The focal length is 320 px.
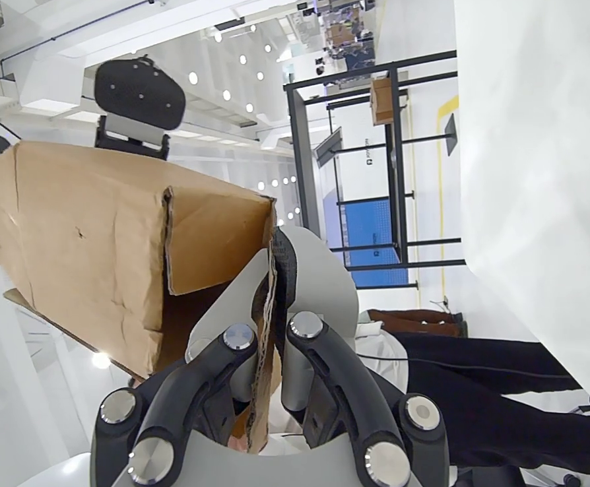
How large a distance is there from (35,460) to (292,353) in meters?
3.794

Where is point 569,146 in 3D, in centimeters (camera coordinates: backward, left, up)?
(-23.5, -21.2, 7.5)

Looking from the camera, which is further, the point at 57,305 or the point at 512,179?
the point at 512,179

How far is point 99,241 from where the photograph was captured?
0.119 meters

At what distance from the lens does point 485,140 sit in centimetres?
39.1

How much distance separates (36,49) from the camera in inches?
107.91

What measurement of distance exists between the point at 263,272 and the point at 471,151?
43.9 cm

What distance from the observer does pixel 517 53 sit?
11.41 inches

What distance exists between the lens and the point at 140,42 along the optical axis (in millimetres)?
3124

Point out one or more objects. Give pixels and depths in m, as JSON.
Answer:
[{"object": "carton wall", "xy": [98, 237], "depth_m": 0.119}]

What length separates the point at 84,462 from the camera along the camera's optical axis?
0.315 metres

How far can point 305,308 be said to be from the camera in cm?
10.1

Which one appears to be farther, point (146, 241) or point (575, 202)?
point (575, 202)

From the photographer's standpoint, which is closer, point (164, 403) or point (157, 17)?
point (164, 403)

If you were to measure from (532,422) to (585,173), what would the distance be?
30.28 inches

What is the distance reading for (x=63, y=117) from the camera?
318.8 centimetres

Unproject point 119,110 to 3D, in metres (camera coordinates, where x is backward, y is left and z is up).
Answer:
(-0.202, 0.115, 0.086)

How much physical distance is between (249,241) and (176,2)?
3.722 meters
